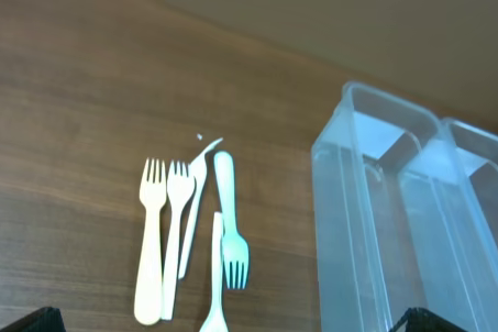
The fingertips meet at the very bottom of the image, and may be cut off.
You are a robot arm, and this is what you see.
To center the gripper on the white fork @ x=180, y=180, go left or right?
left
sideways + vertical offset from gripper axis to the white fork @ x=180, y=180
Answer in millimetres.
left 54 / down 67
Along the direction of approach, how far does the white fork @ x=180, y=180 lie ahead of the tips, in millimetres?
254
